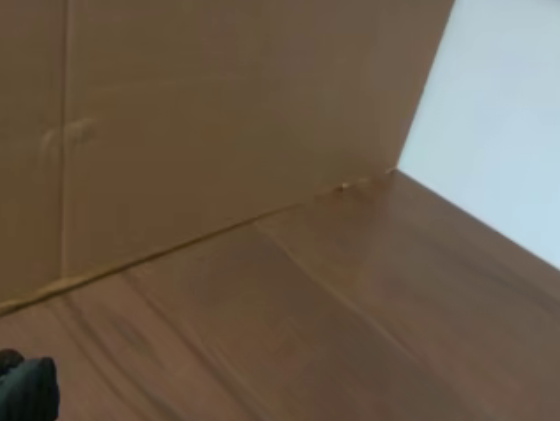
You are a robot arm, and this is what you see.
what depth is the spot at pixel column 154, row 6 at
Report lengths in cm. Answer: 50.0
What distance is there between the spot at pixel column 154, row 6 and the spot at pixel column 513, row 264? Report lengths in cm. Answer: 61.8
Is the spot at pixel column 513, row 264 less than 200 cm out from the lens? Answer yes or no. Answer: Yes
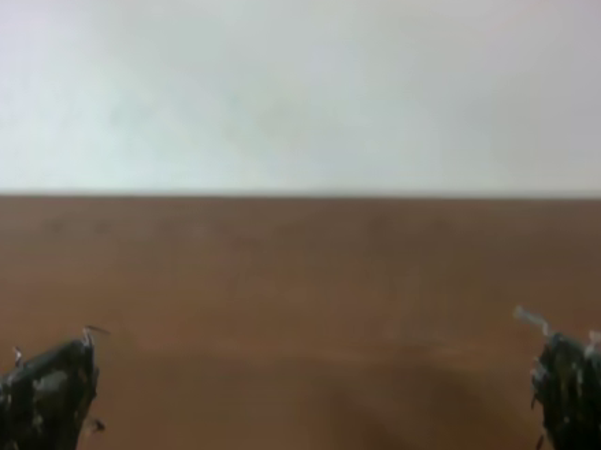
what depth is the spot at pixel column 154, row 186 at
Report lengths in cm. Answer: 79.2
What distance is there between the spot at pixel column 40, row 275 and the spot at pixel column 292, row 183? Report lengths in cm. Answer: 39.9
Is the spot at pixel column 292, row 183 less than 38 cm out from the lens? Answer yes or no. Answer: No
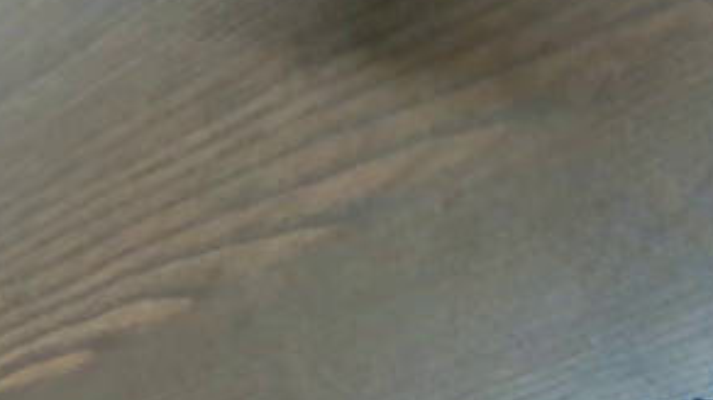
what depth is the spot at pixel column 604, row 308 at
Report lengths in cm. Answer: 29.9
What distance is there between the spot at pixel column 286, row 137 and the spot at pixel column 677, row 274? Report lengths in cm. Answer: 16.2
Is the spot at pixel column 284, row 106 less than 60 cm out from the lens? Answer yes or no. Answer: Yes
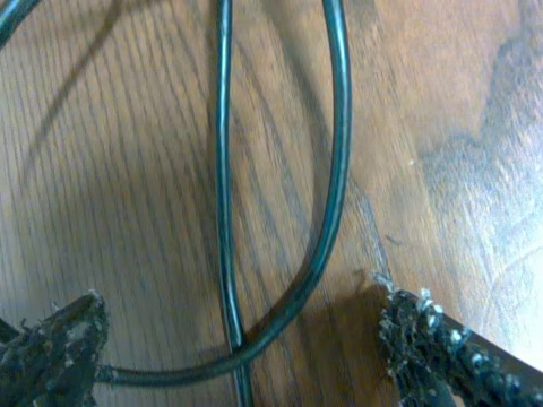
what depth is the spot at pixel column 50, row 219 at
Report lengths in cm. Answer: 13.9
What distance is there between the spot at pixel column 213, row 181 and the spot at pixel column 532, row 319? Report lengths in cm. Answer: 9.2
Is the spot at pixel column 2, row 357 less than 10 cm out from the lens? Answer yes or no. Answer: Yes
